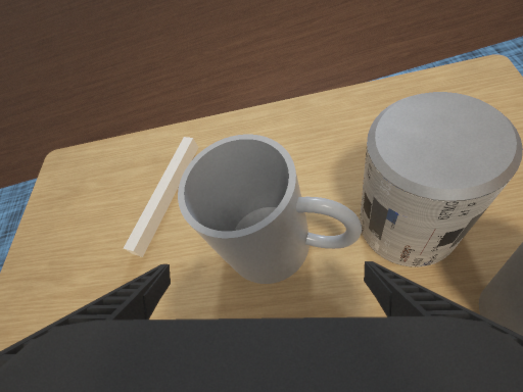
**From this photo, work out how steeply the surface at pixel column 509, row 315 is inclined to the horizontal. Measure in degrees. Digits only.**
84

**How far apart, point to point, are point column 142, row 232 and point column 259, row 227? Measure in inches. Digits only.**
6.4

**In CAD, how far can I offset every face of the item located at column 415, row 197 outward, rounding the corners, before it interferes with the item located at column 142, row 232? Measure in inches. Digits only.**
7.3

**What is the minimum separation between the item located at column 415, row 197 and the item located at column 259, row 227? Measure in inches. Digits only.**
0.4

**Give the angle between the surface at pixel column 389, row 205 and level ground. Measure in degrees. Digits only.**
90

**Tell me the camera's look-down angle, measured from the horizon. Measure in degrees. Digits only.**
57

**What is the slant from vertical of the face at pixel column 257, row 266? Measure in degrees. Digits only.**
1

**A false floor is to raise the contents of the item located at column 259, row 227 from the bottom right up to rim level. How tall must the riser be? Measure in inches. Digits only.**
3.8

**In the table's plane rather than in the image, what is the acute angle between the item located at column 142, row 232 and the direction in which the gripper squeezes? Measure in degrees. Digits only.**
71

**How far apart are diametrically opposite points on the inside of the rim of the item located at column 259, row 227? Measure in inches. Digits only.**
2.7

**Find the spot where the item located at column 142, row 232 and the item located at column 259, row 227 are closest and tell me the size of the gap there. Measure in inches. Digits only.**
3.0

